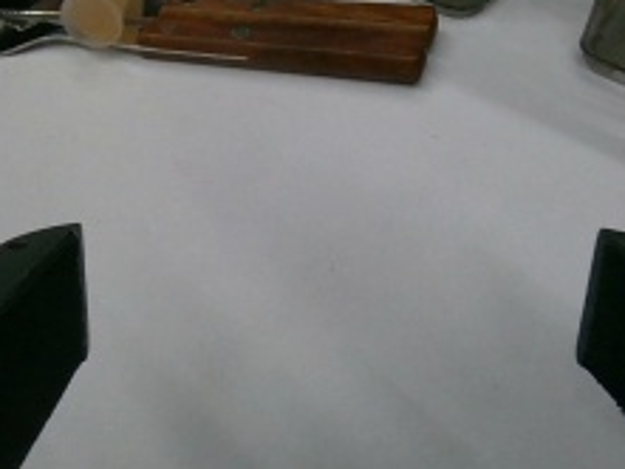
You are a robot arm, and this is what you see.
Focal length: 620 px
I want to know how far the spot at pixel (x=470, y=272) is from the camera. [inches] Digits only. 6.1
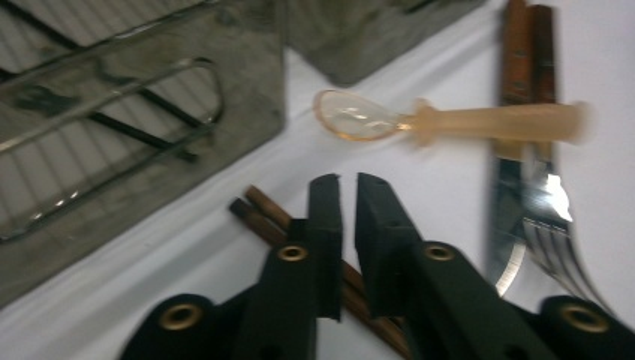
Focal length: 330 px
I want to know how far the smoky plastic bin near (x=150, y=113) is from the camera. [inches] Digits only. 6.5
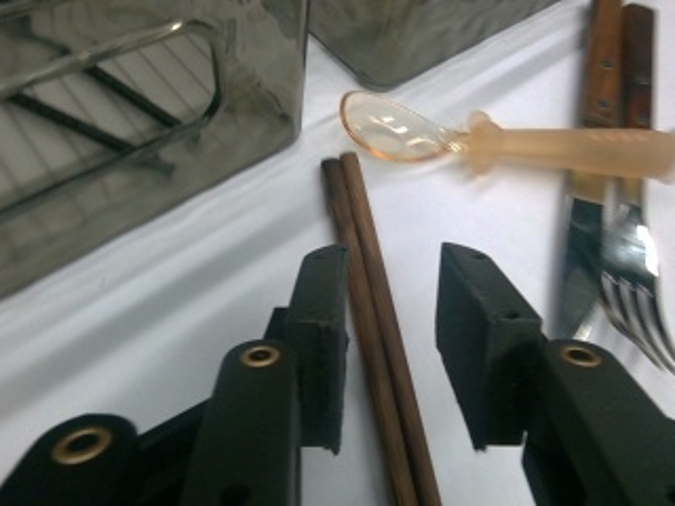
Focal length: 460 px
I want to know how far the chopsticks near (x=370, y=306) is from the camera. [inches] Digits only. 5.6
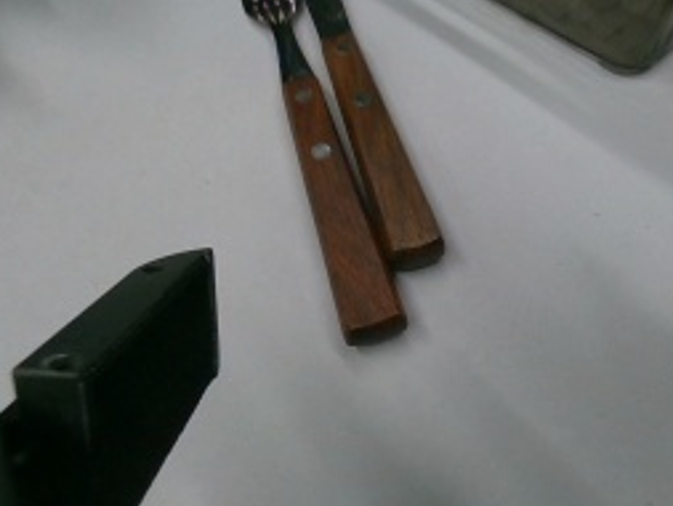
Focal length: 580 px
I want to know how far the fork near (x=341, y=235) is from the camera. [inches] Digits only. 6.2
